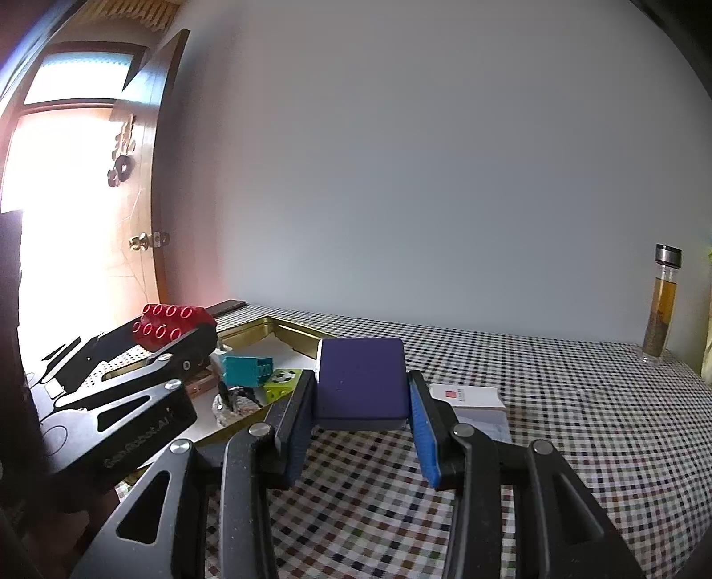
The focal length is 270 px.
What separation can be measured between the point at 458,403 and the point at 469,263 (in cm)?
31.0

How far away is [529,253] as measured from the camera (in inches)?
16.47

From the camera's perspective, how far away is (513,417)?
9.42 inches

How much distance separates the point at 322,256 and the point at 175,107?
3.038ft

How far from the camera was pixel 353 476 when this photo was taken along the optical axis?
0.616 ft

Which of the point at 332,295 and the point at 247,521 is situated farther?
the point at 332,295

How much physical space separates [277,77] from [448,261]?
66.3 cm

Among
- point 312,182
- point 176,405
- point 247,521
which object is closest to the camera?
point 247,521

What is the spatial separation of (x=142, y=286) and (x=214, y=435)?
0.958m

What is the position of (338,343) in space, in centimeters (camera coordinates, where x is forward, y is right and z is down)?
(12.1, -0.9, 1.6)

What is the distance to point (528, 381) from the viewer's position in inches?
11.91

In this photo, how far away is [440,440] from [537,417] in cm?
24.8

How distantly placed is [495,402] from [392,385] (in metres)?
0.184

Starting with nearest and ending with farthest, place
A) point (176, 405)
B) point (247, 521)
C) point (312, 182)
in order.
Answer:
point (247, 521)
point (176, 405)
point (312, 182)

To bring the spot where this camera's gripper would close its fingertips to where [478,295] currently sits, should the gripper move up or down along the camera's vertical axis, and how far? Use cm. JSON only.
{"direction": "up", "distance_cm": 5.7}

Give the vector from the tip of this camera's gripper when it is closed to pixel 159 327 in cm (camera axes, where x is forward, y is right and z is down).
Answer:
(1.0, -12.8, -2.3)

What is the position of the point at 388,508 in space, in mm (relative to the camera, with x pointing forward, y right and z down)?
(155, 21, 145)

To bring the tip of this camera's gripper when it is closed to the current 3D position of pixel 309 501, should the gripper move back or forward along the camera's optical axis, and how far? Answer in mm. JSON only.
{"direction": "forward", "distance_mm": 32}

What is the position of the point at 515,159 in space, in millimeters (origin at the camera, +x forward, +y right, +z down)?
(383, 285, -266)

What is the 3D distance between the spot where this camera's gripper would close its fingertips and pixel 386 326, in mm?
396

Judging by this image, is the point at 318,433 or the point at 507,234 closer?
the point at 318,433

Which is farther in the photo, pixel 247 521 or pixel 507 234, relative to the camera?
pixel 507 234

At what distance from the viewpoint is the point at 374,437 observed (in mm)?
234

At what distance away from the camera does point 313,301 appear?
2.084 feet

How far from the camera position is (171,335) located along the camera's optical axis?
131mm

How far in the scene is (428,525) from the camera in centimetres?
13.7

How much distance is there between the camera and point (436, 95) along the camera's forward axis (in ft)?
1.319
